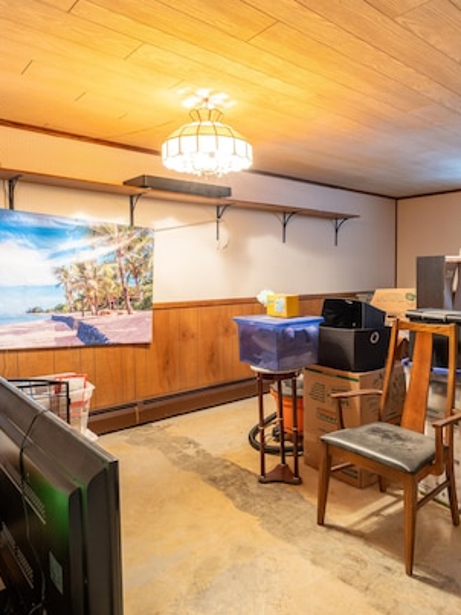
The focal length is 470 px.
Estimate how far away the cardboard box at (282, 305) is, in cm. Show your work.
Edges: (265, 305), (299, 305)
Physical span ≈ 21.8 cm
Span in the image = 299 - 265 = 34 px
Distance = focal length · physical span / span in the image = 470 · 21.8 / 34 = 301.4 cm
